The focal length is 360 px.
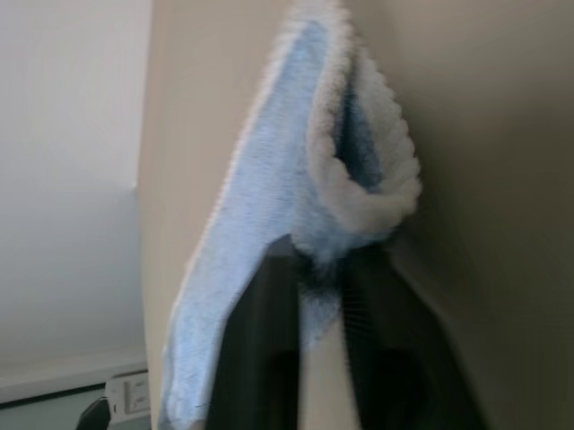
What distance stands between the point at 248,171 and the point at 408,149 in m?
0.07

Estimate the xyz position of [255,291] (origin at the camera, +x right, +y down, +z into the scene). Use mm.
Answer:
(-5, 15, 69)

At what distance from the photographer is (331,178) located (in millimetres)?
72

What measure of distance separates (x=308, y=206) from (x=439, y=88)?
0.04 meters

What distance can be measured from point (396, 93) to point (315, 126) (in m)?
0.02

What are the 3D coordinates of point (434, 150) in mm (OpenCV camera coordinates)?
(31, -13, 72)

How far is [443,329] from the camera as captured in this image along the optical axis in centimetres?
6.2

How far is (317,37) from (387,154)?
38mm

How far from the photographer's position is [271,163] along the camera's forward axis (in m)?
0.12

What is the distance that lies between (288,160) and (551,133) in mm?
70

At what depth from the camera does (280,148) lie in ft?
0.38

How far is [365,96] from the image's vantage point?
0.08m

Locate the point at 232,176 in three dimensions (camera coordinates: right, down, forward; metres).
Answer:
(-0.020, -0.016, 0.143)

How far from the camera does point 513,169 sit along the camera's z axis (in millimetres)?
64

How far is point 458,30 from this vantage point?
6.9 cm

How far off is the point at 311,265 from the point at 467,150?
3.9 centimetres

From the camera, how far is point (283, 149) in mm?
115

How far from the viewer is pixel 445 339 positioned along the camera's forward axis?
2.40 inches
